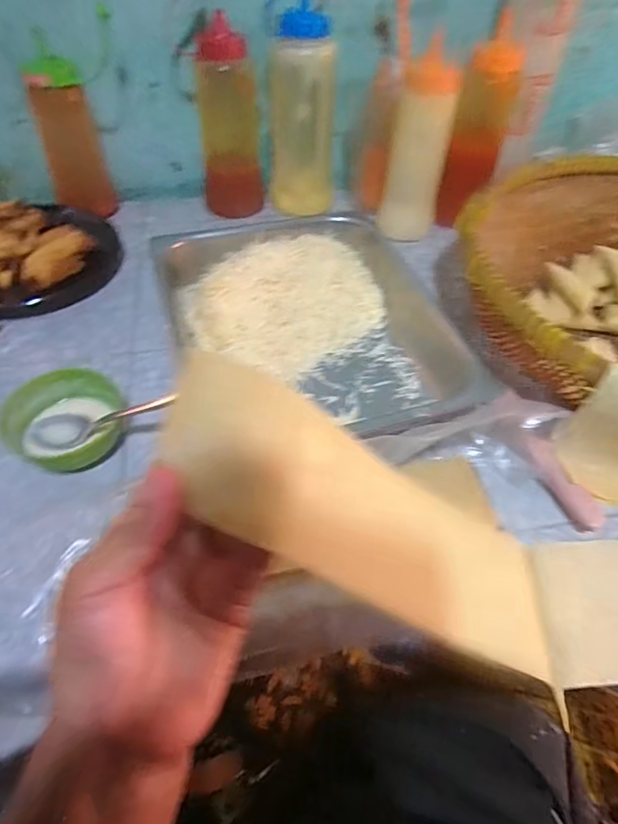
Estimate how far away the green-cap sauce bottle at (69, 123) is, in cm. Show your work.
Endpoints: (38, 30), (91, 213)
Actual span ≈ 24.1 cm
Span in pixels = √((91 − 38)² + (213 − 30)²) = 191 px
Focal length ≈ 490 px
Depth = focal length × actual span ÷ span in pixels = 490 × 24.1 ÷ 191 = 61.8 cm
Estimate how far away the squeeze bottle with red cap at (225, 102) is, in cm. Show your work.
Endpoints: (218, 10), (237, 218)
Actual span ≈ 27.8 cm
Span in pixels = √((237 − 218)² + (218 − 10)²) = 209 px
Depth = focal length × actual span ÷ span in pixels = 490 × 27.8 ÷ 209 = 65.2 cm
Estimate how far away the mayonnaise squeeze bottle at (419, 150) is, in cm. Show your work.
Endpoints: (439, 36), (399, 241)
Actual span ≈ 26.3 cm
Span in pixels = √((439 − 399)² + (241 − 36)²) = 209 px
Depth = focal length × actual span ÷ span in pixels = 490 × 26.3 ÷ 209 = 61.7 cm
